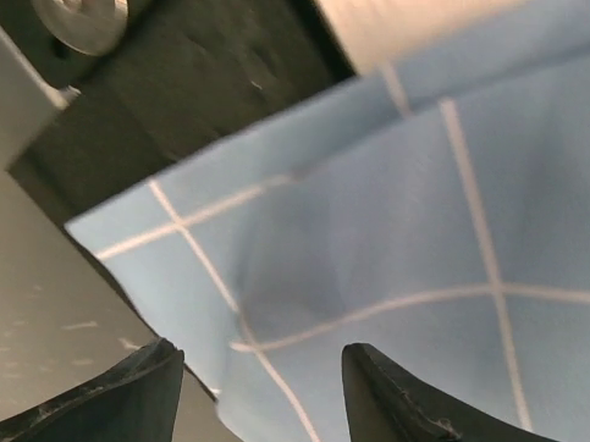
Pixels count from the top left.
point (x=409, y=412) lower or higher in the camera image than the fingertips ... Lower.
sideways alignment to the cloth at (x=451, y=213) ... 6 cm right.
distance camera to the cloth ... 14 cm.
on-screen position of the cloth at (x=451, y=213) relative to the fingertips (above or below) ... Above.
